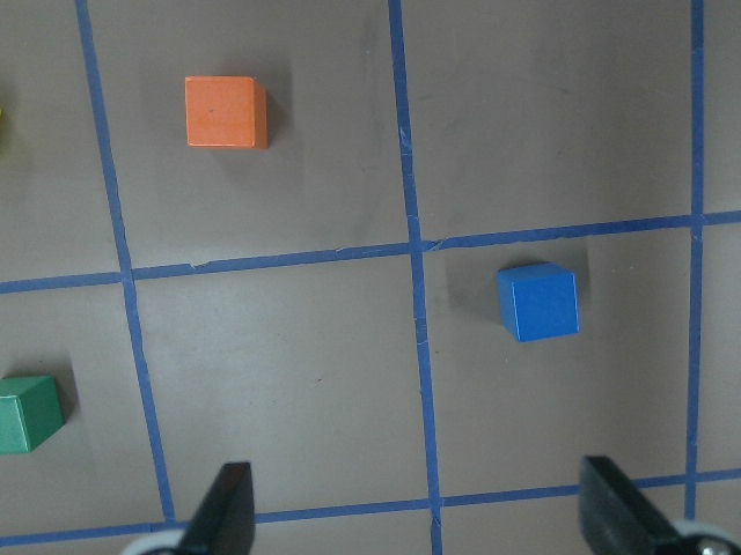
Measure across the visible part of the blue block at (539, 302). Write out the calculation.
Physical size ~ 6.2 cm
Opposite edges: (533, 264), (545, 337)
Apparent size = sqrt((545 - 533)**2 + (337 - 264)**2) = 74 px
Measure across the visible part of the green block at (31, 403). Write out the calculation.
Physical size ~ 6.1 cm
Opposite edges: (31, 377), (31, 450)
Apparent size = 450 - 377 = 73 px
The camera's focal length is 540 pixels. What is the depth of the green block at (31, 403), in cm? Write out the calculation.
Distance from the camera = focal length * physical size / apparent size = 540 * 6.1 / 73 = 45.1 cm
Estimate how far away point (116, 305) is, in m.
0.461
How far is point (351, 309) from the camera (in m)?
0.462
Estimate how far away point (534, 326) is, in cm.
41.5
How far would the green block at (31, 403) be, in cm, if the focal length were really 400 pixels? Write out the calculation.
Distance from the camera = focal length * physical size / apparent size = 400 * 6.1 / 73 = 33.4 cm
